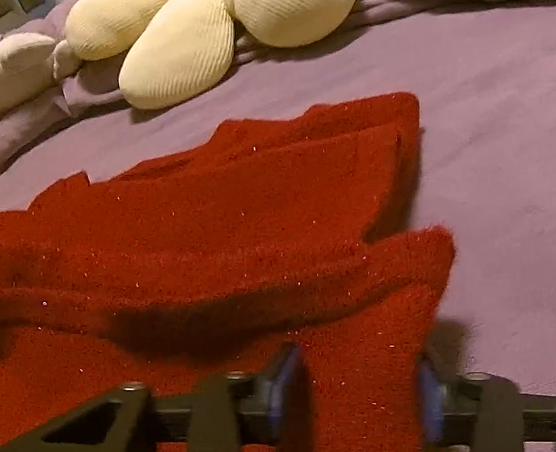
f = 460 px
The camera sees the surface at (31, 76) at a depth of 68.6 centimeters.
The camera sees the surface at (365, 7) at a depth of 53.1 centimeters.
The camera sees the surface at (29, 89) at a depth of 70.1 centimeters.
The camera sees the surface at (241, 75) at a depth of 56.0 centimeters.
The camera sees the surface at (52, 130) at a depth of 72.6 centimeters.
